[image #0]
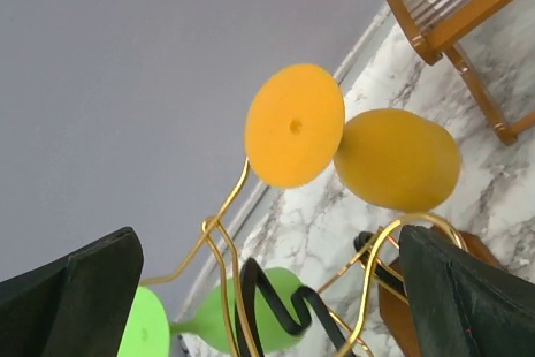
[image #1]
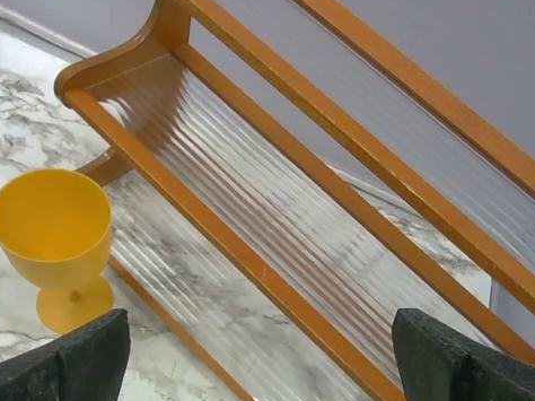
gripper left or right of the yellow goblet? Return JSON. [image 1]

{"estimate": "right"}

